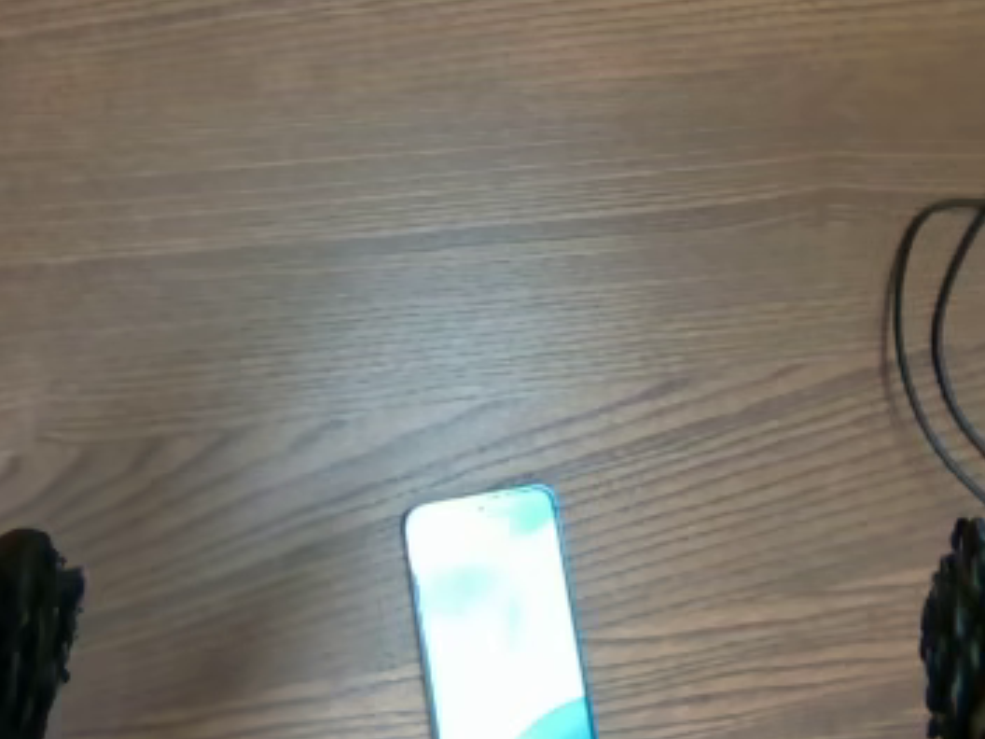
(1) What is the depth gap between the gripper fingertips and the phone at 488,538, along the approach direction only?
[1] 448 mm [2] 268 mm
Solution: 2
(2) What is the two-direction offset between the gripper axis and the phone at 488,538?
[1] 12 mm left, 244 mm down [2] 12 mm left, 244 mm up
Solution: 1
